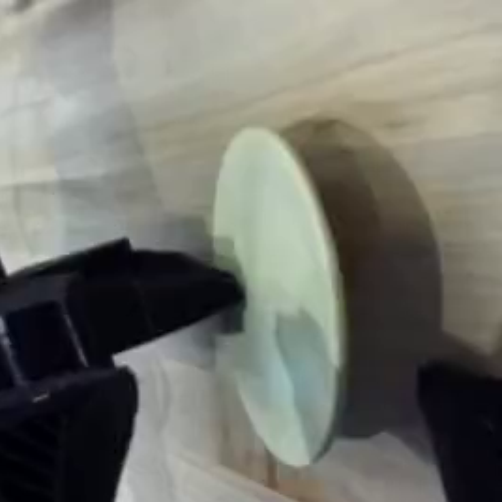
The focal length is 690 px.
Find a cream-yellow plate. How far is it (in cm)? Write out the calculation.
Pixel: (283, 353)
Edge pixels: (277, 135), (283, 461)
Size in pixels = √((283 − 277)² + (461 − 135)²) = 326 px
Actual size ≈ 10.7 cm
Distance from the camera = focal length × actual size ÷ size in pixels = 690 × 10.7 ÷ 326 = 22.6 cm
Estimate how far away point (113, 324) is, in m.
0.24
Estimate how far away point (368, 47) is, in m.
0.21
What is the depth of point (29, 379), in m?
0.24
